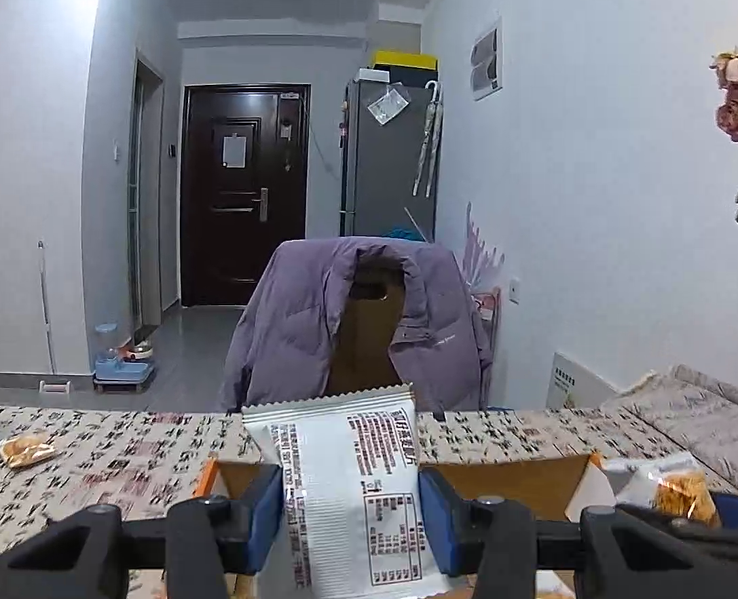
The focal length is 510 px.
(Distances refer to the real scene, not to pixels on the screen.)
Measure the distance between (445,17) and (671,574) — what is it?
10.824 feet

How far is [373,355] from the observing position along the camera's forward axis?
118.7 cm

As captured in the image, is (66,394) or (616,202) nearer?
(616,202)

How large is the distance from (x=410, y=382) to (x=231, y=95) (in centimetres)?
400.6

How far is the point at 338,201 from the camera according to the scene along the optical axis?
4.67 m

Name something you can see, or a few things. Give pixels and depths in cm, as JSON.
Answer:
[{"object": "worktop", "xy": [120, 445], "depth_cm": 50.8}]

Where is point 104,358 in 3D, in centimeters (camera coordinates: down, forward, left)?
(30.0, 254.2, 147.0)

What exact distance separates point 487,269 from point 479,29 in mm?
1217

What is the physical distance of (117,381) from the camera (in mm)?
2453

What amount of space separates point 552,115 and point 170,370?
2.44m

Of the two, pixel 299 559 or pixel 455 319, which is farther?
pixel 455 319

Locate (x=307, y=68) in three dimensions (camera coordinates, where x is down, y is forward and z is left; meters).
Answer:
(-2.157, 4.347, 0.544)

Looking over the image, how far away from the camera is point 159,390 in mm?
2522

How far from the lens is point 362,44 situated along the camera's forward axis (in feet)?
13.94

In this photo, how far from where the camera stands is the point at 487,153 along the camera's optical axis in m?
2.24

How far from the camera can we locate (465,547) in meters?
0.09

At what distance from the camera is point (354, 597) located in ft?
0.40

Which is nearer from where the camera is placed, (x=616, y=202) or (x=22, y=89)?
(x=616, y=202)
